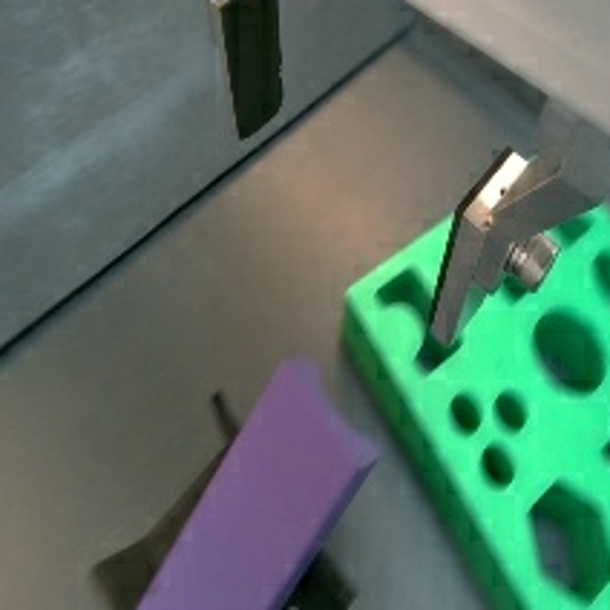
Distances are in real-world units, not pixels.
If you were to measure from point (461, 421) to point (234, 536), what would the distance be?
175 millimetres

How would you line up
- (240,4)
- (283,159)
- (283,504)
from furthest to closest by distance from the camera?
(283,159)
(283,504)
(240,4)

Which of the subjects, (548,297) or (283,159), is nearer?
(548,297)

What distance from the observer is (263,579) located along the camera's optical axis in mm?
231

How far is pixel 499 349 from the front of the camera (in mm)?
320

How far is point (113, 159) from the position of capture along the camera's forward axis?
0.395 m

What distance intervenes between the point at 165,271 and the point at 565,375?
0.348m

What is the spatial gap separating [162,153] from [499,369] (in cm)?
31.8

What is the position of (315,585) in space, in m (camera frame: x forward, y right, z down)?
(0.300, 0.007, 0.139)

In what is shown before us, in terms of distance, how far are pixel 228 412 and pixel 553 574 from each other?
0.783ft

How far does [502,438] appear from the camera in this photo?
0.294 metres

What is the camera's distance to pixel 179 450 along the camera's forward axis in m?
0.342

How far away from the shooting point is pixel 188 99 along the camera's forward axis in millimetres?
421

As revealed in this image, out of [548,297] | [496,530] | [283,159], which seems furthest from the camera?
[283,159]

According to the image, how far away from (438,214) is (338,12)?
21.1cm

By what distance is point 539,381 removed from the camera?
31.0 centimetres

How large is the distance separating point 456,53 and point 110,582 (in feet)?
1.735

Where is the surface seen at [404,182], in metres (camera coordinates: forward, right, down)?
(0.448, 0.100, -0.093)

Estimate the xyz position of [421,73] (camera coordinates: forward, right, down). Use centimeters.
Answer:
(51.4, 13.7, -20.4)

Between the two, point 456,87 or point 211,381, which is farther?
point 456,87

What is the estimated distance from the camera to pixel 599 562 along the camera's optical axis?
10.92 inches

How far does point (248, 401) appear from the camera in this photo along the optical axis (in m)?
0.357
